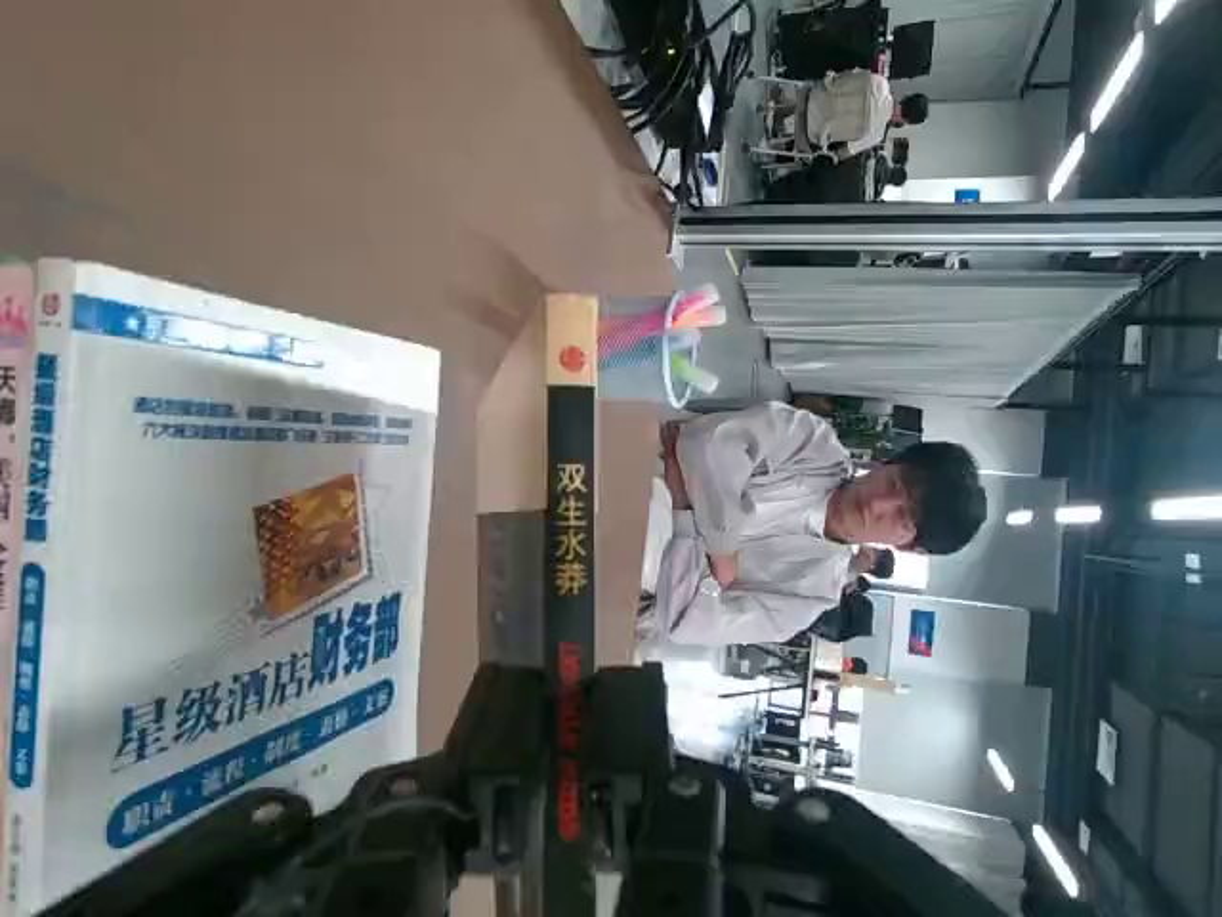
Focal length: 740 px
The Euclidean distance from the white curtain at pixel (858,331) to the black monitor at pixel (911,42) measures 201.4 cm.
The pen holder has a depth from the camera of 53.9 cm.
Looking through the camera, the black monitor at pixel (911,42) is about 510.6 cm away.
